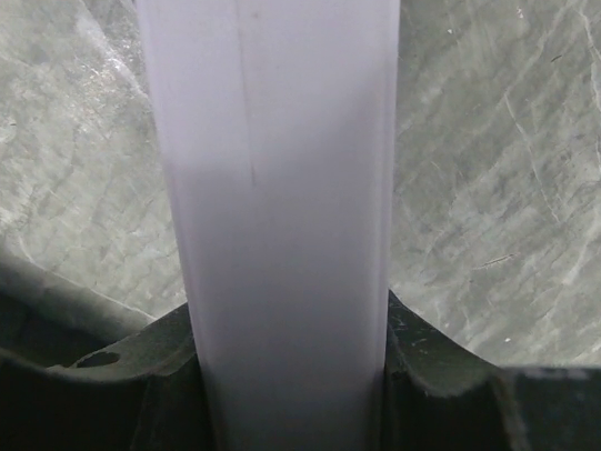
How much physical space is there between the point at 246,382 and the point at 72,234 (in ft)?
0.368

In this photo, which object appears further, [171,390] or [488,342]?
[488,342]

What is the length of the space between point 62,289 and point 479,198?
158mm

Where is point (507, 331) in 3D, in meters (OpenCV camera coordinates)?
(0.097, 0.050, 0.220)

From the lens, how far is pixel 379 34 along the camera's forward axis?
6.3 centimetres

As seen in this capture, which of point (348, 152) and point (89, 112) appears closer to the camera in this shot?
point (348, 152)

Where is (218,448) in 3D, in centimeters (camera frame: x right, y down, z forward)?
(-1.6, 4.3, 9.5)

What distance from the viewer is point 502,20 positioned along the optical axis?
5.67 inches

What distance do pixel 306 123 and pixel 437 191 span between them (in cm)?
12.1

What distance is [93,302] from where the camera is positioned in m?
0.185

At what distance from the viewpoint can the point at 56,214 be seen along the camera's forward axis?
16.4 centimetres

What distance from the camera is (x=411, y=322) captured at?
97 mm

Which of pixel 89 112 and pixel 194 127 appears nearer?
pixel 194 127

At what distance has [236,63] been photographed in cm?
6.1

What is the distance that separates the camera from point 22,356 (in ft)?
0.521

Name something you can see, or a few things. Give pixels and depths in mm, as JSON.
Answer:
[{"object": "strip", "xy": [276, 170], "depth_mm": 67}]

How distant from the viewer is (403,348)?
8.3 centimetres
